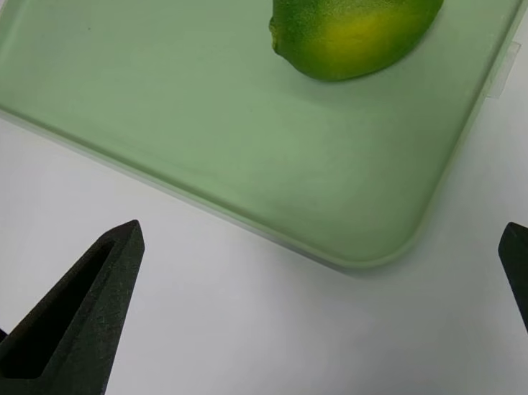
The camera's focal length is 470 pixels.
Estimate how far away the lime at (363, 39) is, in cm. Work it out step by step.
Actual size ≈ 7.2 cm
Edge pixels: (272, 39), (419, 39)
Size in pixels = 419 − 272 = 147 px
Depth = focal length × actual size / size in pixels = 470 × 7.2 / 147 = 23.0 cm
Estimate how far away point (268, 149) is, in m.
0.275
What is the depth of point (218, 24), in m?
0.303
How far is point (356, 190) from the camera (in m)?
0.252
